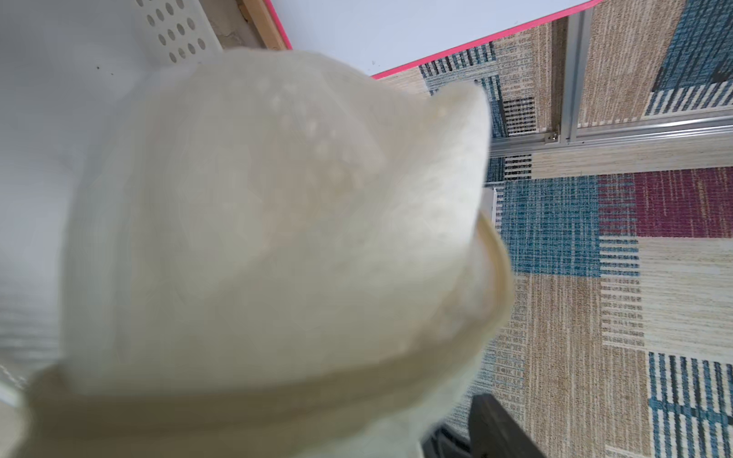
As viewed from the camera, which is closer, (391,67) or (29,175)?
(29,175)

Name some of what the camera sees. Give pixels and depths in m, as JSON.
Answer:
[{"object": "basket", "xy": [165, 11], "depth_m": 0.247}]

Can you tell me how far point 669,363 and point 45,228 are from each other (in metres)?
0.835

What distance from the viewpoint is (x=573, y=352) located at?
573 mm

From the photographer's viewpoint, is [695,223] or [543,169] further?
[543,169]

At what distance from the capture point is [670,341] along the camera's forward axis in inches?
20.03

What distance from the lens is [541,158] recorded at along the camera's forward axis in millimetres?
720

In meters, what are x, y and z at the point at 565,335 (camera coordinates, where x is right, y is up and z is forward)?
(0.395, -0.197, 0.586)

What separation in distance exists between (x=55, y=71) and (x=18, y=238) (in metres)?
0.121

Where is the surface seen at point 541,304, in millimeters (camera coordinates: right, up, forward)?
(367, -149, 624)

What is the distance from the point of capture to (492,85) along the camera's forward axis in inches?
24.45

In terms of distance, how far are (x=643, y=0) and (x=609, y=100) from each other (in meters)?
0.199

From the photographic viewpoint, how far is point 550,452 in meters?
0.543

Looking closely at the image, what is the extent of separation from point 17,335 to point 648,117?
3.129ft

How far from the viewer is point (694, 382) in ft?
1.572

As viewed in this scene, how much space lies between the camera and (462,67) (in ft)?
1.948

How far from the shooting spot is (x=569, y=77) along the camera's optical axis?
0.537m

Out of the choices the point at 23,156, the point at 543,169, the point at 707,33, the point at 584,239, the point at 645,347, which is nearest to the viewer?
the point at 23,156
